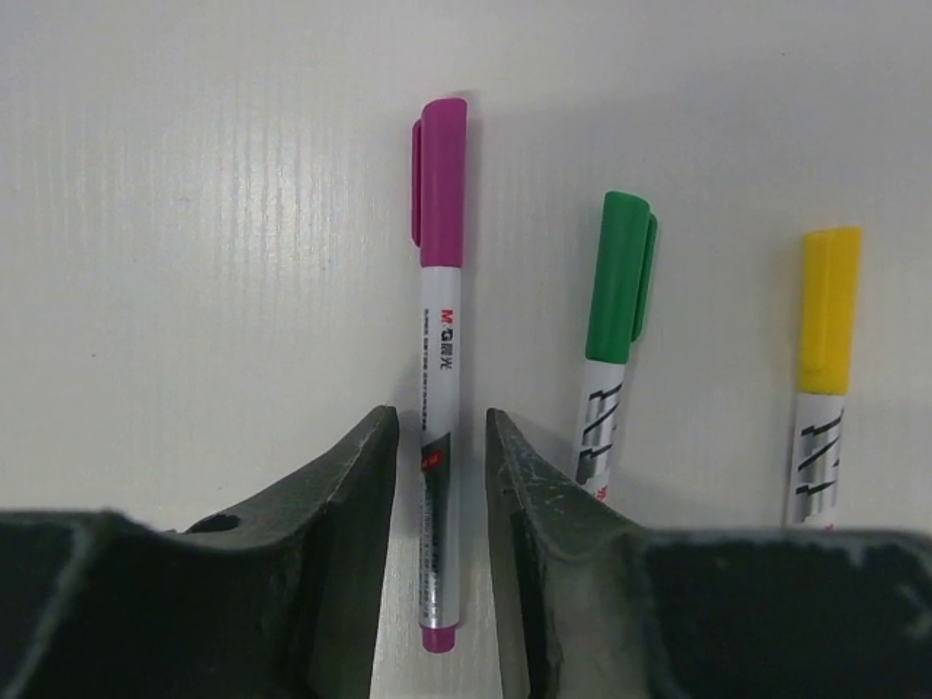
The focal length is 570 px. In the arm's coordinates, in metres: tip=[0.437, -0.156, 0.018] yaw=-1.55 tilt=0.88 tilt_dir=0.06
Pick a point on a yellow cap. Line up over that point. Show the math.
Yellow cap: at (830, 251)
Where the gripper would land: (468, 425)
Error right in the image ~ 0.088 m
Error up in the image ~ 0.043 m
Image right, in the arm's axes = (cos(yaw), sin(yaw)) = (cos(-1.55), sin(-1.55)) = (0.021, -1.000)
Image up, in the arm's axes = (-sin(yaw), cos(yaw)) = (1.000, 0.021)
Move = error right * image right + error up * image up = 0.088 * (0.021, -1.000) + 0.043 * (1.000, 0.021) = (0.045, -0.087) m
New position = tip + move = (0.437, -0.156) + (0.045, -0.087) = (0.482, -0.243) m
Distance to move = sqrt(0.045**2 + (-0.087)**2) = 0.098 m
Lined up already (within 0.02 m)? 0.098 >= 0.02, so no
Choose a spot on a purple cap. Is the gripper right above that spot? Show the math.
Purple cap: at (439, 152)
Where the gripper would land: (468, 425)
Error right in the image ~ -0.007 m
Error up in the image ~ 0.070 m
Image right, in the arm's axes = (cos(yaw), sin(yaw)) = (cos(-1.55), sin(-1.55)) = (0.021, -1.000)
Image up, in the arm's axes = (-sin(yaw), cos(yaw)) = (1.000, 0.021)
Move = error right * image right + error up * image up = -0.007 * (0.021, -1.000) + 0.070 * (1.000, 0.021) = (0.070, 0.008) m
New position = tip + move = (0.437, -0.156) + (0.070, 0.008) = (0.507, -0.148) m
Distance to move = sqrt(0.070**2 + 0.008**2) = 0.070 m
Lined up (within 0.02 m)? 0.070 >= 0.02, so no
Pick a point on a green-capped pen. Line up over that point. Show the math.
Green-capped pen: at (629, 224)
Where the gripper would land: (468, 425)
Error right in the image ~ 0.040 m
Error up in the image ~ 0.050 m
Image right, in the arm's axes = (cos(yaw), sin(yaw)) = (cos(-1.55), sin(-1.55)) = (0.021, -1.000)
Image up, in the arm's axes = (-sin(yaw), cos(yaw)) = (1.000, 0.021)
Move = error right * image right + error up * image up = 0.040 * (0.021, -1.000) + 0.050 * (1.000, 0.021) = (0.051, -0.039) m
New position = tip + move = (0.437, -0.156) + (0.051, -0.039) = (0.488, -0.195) m
Distance to move = sqrt(0.051**2 + (-0.039)**2) = 0.064 m
Lined up already (within 0.02 m)? 0.064 >= 0.02, so no
